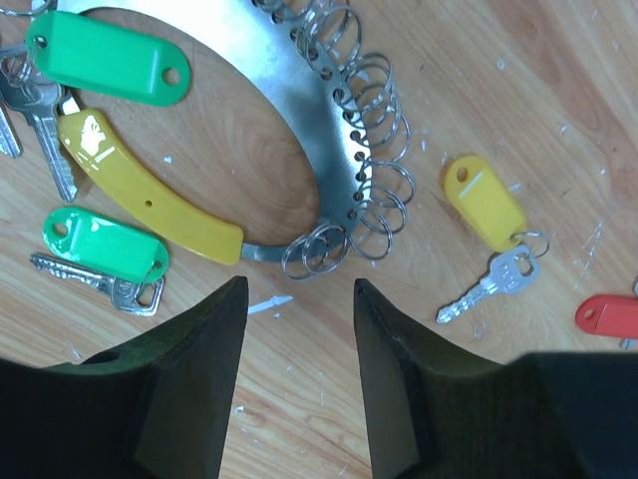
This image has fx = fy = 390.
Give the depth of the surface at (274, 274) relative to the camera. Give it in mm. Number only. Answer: 170
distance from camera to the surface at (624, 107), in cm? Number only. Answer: 15.7
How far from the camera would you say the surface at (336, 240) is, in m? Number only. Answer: 0.163
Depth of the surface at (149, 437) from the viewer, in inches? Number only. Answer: 2.4
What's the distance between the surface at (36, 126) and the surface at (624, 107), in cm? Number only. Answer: 22.5
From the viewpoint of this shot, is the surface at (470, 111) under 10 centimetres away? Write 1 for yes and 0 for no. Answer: 0
